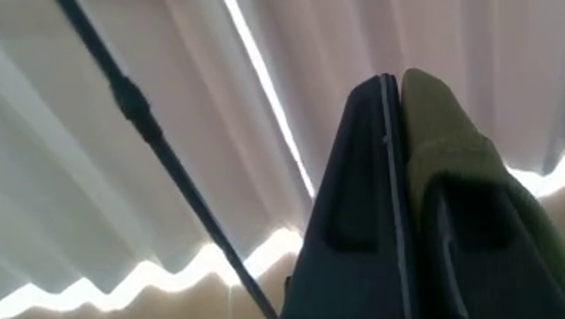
### What's the z-distance of the surface at column 145, row 70 from the camera? (in inches) Leave out the unit.
36.7

### How far into the scene is the surface at column 174, row 78, counting from the camera? (in inches) Leave out the unit.
37.3

### Checking: how far is the surface at column 148, row 63 from the surface at column 174, row 78? (in inches) Leave out the unit.
2.0

### Determine whether the surface at column 120, row 155 is positioned farther from the camera than the surface at column 148, row 63. Reply YES or NO.
YES.

